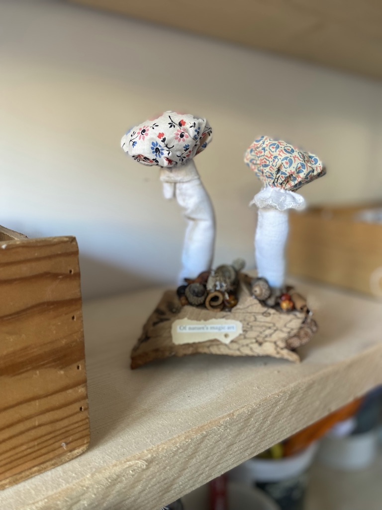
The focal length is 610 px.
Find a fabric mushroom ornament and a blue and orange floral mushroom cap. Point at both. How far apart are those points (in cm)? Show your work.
Fabric mushroom ornament: at (180, 178), depth ≈ 47.4 cm
Blue and orange floral mushroom cap: at (167, 139), depth ≈ 43.0 cm
Gap across the image ≈ 2.4 cm
Depth gap = 47.4 - 43.0 = 4.4 cm
Straight-line distance = √(gap across the image² + depth gap²) = √(2.4² + 4.4²) = 5.0 cm
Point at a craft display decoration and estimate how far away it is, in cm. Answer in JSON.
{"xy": [225, 287], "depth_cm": 48.8}
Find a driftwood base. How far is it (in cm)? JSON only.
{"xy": [247, 343], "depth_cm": 49.1}
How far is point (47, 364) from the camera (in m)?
0.373
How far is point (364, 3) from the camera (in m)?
0.541
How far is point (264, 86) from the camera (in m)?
0.695
